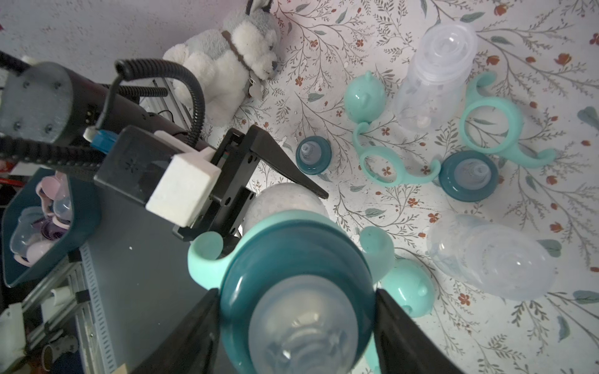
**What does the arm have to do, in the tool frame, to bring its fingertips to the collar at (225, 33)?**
Move the gripper 0.136 metres to the left, 0.147 metres up and 0.397 metres forward.

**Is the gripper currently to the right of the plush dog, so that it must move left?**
Yes.

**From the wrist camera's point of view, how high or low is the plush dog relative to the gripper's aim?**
0.110 metres up in the wrist view.

